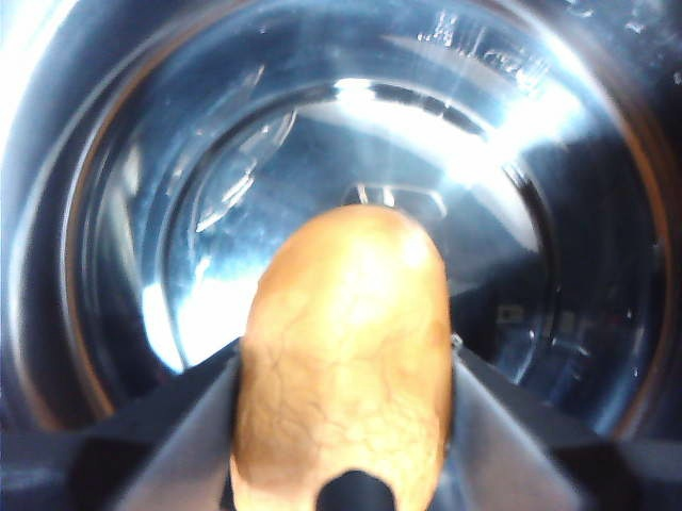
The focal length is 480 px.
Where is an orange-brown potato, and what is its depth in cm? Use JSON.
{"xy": [346, 389], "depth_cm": 10.1}
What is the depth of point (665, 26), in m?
0.133
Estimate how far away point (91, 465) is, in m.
0.067
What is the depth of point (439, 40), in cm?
18.1
